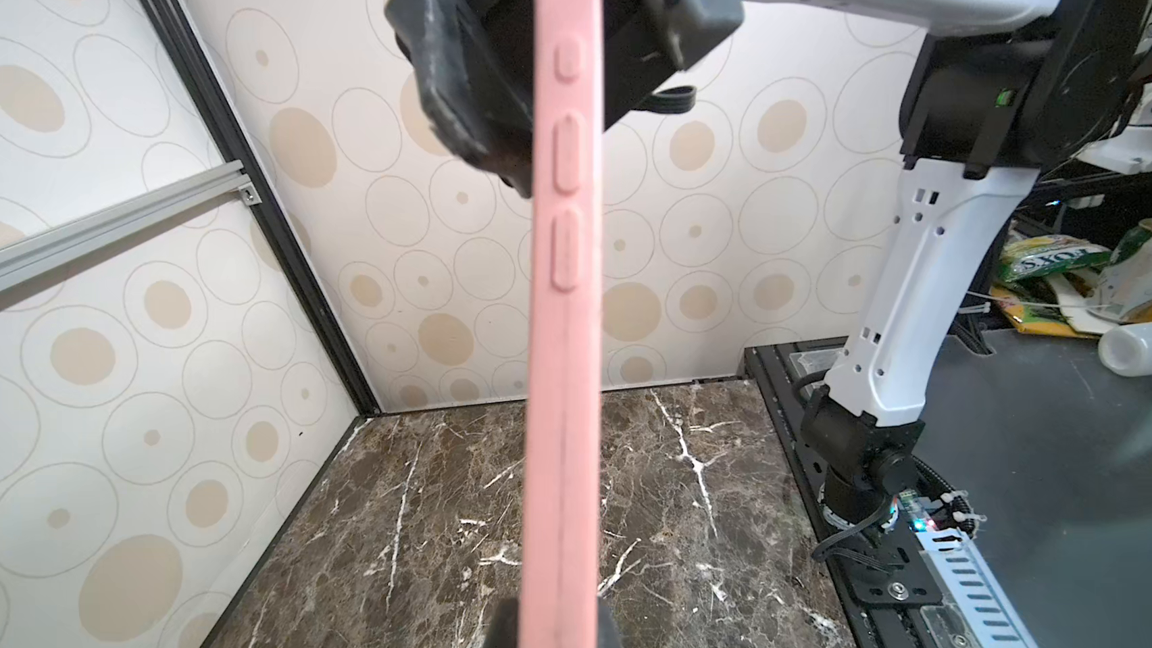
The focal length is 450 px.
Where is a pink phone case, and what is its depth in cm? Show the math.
Position in the image: (561, 498)
Endpoints: (530, 360), (600, 362)
Size in pixels = √((600 − 530)² + (362 − 360)²) = 70 px
Real size ≈ 1.0 cm
Depth = focal length × real size ÷ size in pixels = 450 × 1.0 ÷ 70 = 6.4 cm
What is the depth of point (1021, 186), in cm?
30.0
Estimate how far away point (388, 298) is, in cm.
80.1
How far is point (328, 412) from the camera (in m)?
0.840
